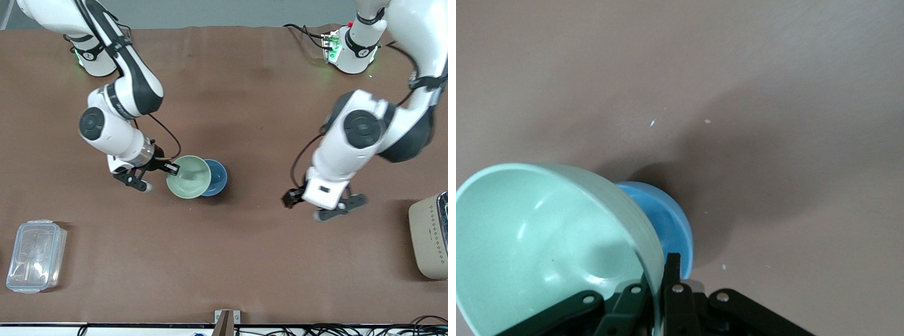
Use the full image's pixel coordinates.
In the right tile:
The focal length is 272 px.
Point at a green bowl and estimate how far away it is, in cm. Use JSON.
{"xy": [540, 238], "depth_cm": 18.1}
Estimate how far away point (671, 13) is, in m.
0.252
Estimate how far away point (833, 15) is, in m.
0.218
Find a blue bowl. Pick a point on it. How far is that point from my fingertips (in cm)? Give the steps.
Where the fingertips would meet: at (664, 267), depth ≈ 16.4 cm
Blue bowl: at (669, 221), depth ≈ 25.7 cm
Ahead = object depth - fingertip depth = 25.7 - 16.4 = 9.3 cm
Right of the fingertips ≈ 0.0 cm
Down from the fingertips ≈ -1.0 cm
Distance = √(ahead² + right² + down²) = √(9.3² + 0.0² + (-1.0)²) = 9.4 cm
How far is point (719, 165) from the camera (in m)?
0.279
